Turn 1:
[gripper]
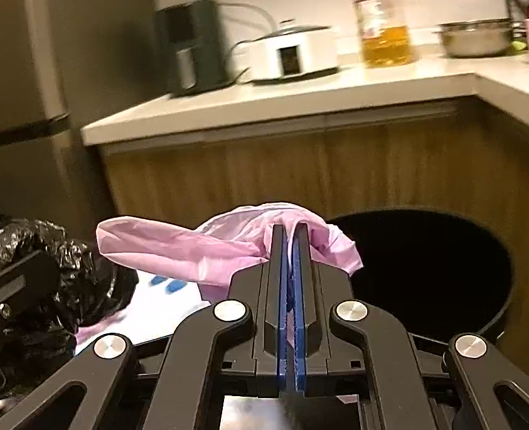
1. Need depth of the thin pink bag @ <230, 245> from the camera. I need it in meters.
0.140m
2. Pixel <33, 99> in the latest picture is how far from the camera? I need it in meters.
0.798m
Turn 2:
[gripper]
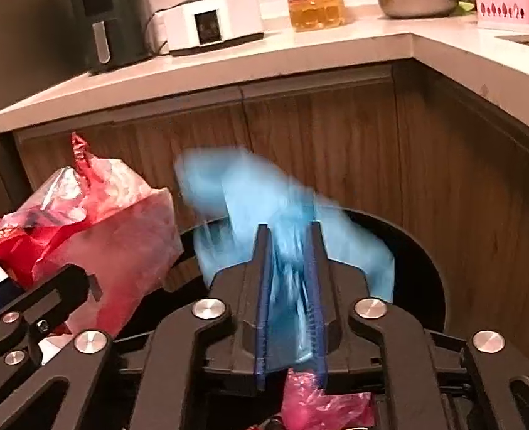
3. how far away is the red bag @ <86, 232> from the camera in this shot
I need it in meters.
0.160m
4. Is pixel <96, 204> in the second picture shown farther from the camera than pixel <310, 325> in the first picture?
Yes
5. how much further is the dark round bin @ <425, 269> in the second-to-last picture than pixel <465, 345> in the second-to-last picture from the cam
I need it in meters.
0.323m
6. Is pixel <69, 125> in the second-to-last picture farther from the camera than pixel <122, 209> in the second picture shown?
Yes
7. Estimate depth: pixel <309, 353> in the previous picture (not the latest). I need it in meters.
0.079m
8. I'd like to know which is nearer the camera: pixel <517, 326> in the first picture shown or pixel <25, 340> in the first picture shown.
Pixel <25, 340> in the first picture shown
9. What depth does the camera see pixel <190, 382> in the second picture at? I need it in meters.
0.068m
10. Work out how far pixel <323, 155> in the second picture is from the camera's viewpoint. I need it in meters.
0.754m
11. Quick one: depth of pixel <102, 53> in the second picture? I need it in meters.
0.930m
